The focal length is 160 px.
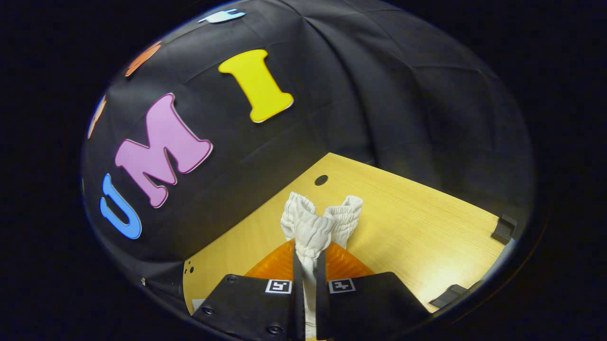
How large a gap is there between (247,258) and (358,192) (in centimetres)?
40.8

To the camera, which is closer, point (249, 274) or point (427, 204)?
point (249, 274)

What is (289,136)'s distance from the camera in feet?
1.809

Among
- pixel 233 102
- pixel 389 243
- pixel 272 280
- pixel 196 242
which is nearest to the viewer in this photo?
pixel 272 280

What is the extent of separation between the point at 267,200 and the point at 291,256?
0.530 metres

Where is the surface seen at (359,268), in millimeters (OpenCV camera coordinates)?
(37, 72, 79)

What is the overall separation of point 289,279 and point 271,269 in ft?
0.057

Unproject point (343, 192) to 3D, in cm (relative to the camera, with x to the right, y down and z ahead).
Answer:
(11.0, 5.8, 41.4)

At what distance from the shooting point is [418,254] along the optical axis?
0.171m

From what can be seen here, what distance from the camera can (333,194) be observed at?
0.431 metres

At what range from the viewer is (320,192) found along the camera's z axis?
478 millimetres

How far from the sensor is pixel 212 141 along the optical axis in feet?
1.324

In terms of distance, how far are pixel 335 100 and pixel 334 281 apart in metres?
0.675

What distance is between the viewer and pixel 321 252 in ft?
0.360

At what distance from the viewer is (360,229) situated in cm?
28.9

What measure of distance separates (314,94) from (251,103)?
0.254 m

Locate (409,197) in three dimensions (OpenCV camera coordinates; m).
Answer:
(0.234, 0.058, 0.277)

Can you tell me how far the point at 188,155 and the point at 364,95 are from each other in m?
0.719

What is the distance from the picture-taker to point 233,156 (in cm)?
46.5

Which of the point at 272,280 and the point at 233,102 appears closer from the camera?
the point at 272,280

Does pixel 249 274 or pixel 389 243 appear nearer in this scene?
pixel 249 274

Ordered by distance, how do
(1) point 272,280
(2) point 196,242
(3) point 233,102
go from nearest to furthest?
(1) point 272,280 → (3) point 233,102 → (2) point 196,242

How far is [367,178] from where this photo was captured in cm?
40.2
